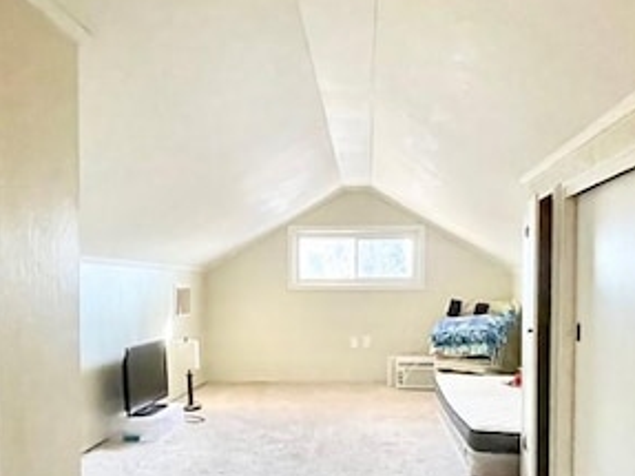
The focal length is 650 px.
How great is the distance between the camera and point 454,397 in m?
4.98

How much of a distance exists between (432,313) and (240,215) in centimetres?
283

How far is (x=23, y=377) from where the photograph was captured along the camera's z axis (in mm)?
1730

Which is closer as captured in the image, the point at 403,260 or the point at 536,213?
the point at 536,213

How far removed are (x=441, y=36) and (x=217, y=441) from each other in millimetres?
3458

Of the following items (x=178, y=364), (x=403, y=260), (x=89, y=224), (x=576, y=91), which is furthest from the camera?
(x=403, y=260)

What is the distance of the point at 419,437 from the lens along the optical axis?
4.79 m

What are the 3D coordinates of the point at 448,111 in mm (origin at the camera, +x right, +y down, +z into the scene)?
(653, -608, 3286)

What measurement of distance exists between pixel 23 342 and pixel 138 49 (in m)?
1.18

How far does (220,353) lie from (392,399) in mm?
2404

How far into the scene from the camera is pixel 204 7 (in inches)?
92.3

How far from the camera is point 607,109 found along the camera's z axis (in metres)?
2.21

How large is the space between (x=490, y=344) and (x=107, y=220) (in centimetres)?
396

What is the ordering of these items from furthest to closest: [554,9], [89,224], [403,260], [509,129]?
[403,260], [89,224], [509,129], [554,9]

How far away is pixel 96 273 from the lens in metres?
4.91

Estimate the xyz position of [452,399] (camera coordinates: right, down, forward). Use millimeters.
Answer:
(1052, 1266, 4889)

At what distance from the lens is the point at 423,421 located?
17.6 feet

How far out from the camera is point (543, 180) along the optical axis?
318 centimetres

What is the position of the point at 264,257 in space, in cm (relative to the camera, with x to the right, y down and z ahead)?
(-63, 28, 792)

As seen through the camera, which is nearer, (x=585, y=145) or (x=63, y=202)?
(x=63, y=202)

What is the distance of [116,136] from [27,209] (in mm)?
1294

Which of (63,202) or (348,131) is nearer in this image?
(63,202)

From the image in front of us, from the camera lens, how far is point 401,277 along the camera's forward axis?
7742 millimetres
